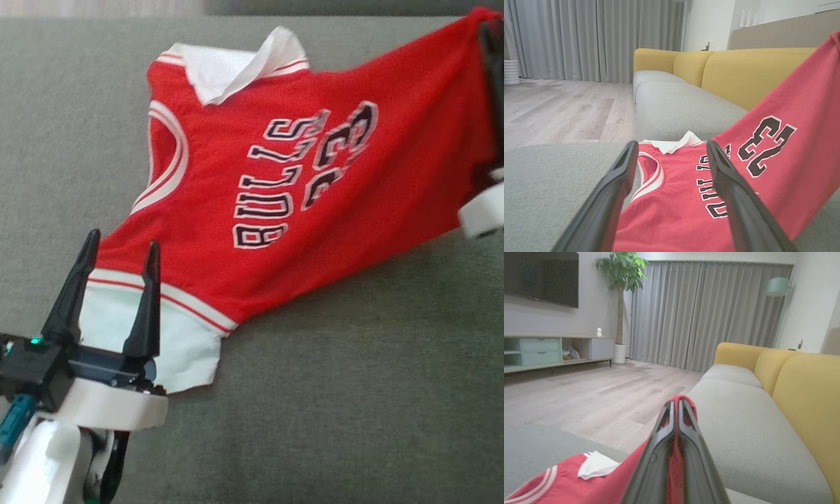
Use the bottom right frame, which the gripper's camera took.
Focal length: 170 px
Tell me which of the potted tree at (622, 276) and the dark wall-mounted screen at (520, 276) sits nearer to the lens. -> the dark wall-mounted screen
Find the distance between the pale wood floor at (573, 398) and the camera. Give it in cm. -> about 157.8 centimetres
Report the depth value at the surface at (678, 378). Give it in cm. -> about 280.3 centimetres
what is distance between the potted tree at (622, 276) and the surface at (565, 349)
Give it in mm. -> about 1574 millimetres
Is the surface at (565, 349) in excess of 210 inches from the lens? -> no
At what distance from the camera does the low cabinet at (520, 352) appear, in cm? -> about 171.4 centimetres
